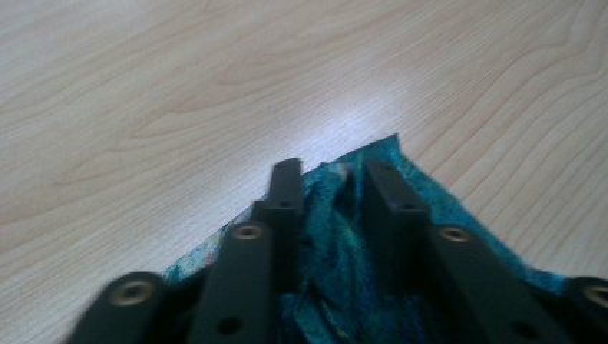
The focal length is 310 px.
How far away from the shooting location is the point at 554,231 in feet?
0.490

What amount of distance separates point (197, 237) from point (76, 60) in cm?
12.5

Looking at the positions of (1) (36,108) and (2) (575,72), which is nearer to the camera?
(1) (36,108)

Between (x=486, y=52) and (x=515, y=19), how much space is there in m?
0.041

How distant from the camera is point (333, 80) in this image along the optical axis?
0.176m

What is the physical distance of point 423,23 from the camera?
0.650 feet

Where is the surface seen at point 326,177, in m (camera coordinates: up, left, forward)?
(-0.002, -0.009, 0.115)

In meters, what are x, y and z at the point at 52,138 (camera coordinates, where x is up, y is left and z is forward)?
(0.016, 0.124, 0.153)

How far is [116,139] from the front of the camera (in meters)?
0.155

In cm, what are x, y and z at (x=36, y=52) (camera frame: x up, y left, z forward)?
(6.7, 14.8, 17.2)

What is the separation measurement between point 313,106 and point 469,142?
0.283 ft

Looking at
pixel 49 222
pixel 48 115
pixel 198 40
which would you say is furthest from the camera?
pixel 198 40

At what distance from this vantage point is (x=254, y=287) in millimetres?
55

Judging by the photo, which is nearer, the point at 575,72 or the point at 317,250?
the point at 317,250

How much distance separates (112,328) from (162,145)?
0.118m

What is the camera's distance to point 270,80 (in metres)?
0.174

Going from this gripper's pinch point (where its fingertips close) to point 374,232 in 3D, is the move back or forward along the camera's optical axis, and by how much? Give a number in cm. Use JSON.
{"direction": "back", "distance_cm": 2.4}

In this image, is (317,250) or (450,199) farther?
(450,199)

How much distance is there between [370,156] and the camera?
5.93 inches

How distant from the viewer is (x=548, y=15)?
20.9cm

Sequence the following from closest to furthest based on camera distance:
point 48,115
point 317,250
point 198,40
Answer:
point 317,250
point 48,115
point 198,40

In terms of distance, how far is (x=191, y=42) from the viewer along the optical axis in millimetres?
181

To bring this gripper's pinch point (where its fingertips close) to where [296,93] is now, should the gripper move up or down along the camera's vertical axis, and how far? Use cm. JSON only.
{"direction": "up", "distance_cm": 4.9}

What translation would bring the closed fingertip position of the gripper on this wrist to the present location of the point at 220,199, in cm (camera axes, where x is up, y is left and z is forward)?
(-0.7, 4.9, 3.3)

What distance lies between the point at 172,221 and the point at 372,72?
0.439 ft

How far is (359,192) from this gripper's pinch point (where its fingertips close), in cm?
1.0

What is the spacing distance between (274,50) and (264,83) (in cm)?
2.4
